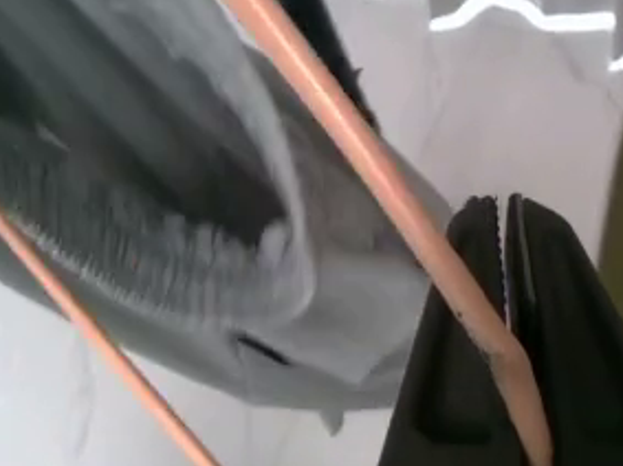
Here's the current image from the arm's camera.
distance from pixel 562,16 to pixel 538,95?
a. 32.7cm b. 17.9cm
b
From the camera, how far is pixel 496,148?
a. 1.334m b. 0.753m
a
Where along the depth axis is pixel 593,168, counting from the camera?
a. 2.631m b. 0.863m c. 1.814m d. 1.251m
d
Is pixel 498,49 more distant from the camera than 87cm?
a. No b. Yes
b
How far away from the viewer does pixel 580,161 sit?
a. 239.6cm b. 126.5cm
b
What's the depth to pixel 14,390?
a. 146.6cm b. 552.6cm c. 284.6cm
a
